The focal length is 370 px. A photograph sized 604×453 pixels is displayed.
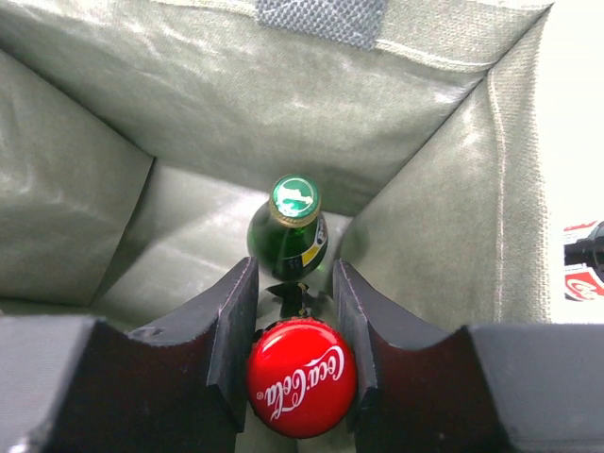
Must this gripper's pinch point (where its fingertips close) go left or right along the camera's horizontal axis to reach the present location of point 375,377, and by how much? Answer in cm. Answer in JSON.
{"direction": "right", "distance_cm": 1.7}

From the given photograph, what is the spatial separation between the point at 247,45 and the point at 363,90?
0.178 ft

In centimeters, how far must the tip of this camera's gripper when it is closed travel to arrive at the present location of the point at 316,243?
9.7

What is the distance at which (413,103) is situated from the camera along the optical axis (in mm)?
163

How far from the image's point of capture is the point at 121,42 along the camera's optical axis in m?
0.179

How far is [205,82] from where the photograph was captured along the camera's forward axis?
196 mm

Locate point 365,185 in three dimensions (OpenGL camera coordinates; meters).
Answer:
(0.045, 0.030, -0.269)

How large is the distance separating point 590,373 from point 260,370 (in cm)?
7.0

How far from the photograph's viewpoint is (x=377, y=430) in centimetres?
7.6

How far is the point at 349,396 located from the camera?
0.292 feet

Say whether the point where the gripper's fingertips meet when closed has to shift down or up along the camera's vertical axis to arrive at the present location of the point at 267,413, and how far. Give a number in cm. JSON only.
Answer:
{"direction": "down", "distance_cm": 2.6}

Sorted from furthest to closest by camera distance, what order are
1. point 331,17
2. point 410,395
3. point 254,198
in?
point 254,198, point 331,17, point 410,395

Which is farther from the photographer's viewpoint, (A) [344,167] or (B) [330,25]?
(A) [344,167]

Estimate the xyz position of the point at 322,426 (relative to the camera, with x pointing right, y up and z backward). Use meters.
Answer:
(0.004, -0.047, -0.086)

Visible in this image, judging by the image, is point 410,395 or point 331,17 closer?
point 410,395

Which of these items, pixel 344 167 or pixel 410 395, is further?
pixel 344 167

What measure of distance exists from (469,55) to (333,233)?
0.255 meters

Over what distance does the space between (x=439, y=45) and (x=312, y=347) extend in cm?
11.2

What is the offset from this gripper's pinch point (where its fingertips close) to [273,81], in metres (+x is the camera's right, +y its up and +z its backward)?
(-0.012, 0.088, -0.028)

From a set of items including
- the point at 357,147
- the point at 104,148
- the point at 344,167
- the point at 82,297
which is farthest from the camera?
the point at 82,297

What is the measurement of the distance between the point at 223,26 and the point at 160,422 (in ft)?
0.486

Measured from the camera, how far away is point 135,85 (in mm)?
217

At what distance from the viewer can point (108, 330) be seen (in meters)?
0.040

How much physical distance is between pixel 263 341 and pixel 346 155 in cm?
15.8

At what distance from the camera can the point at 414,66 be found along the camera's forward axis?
0.468 ft

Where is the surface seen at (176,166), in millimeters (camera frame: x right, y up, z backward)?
(-127, 59, -369)

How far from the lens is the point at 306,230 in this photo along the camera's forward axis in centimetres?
22.3
